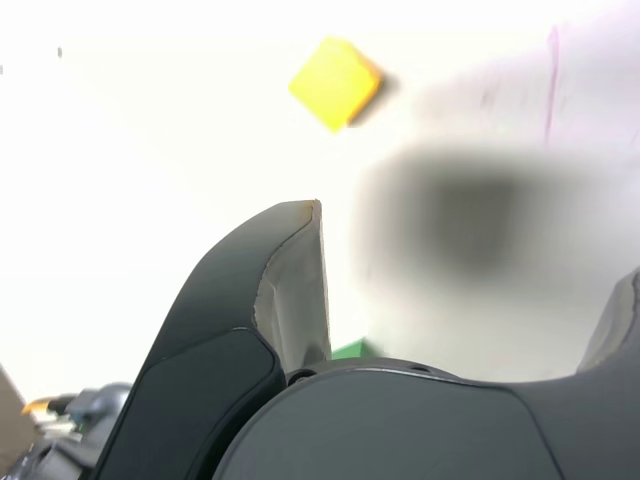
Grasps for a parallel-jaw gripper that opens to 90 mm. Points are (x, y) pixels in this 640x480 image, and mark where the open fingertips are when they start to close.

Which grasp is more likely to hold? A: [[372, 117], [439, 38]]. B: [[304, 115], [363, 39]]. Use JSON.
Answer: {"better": "B", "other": "slips"}

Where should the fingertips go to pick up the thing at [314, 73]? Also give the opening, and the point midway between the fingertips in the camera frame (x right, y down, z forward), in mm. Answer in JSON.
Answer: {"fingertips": [[298, 47], [375, 118]], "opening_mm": 66, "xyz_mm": [13, -100, 248]}

